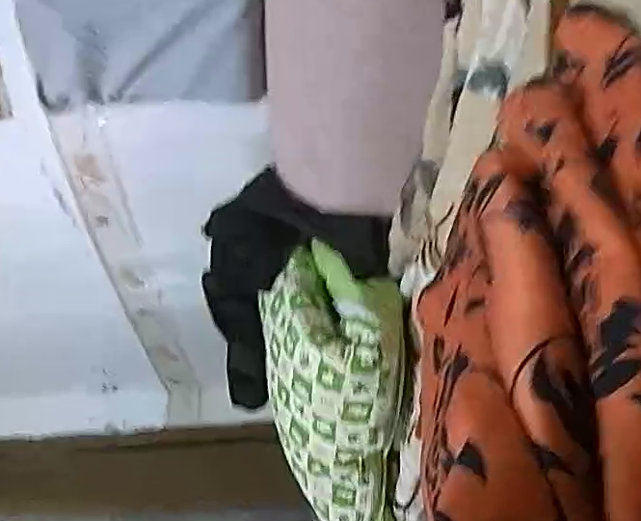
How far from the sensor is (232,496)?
1418 mm

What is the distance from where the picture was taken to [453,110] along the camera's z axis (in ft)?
1.627

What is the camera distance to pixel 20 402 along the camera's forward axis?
1.569 m

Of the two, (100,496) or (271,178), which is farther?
(100,496)

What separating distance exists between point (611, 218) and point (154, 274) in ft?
3.740

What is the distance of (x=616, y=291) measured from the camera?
0.466 feet

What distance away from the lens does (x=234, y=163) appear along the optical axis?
3.272 feet

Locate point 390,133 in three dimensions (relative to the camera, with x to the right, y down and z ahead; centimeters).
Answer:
(6.4, -12.5, 57.4)

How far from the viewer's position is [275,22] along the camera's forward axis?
1.903 feet

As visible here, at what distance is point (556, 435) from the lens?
13.6 cm

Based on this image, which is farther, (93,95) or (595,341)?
(93,95)

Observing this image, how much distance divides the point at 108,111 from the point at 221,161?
0.707 ft

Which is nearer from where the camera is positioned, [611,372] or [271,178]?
[611,372]

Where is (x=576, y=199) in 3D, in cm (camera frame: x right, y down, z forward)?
(7.5, -2.0, 16.6)

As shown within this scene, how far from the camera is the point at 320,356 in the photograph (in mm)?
682

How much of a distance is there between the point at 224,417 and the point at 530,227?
1.467m

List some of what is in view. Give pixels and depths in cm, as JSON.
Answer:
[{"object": "garment", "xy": [569, 418], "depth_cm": 13.8}]

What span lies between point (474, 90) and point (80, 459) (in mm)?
1483
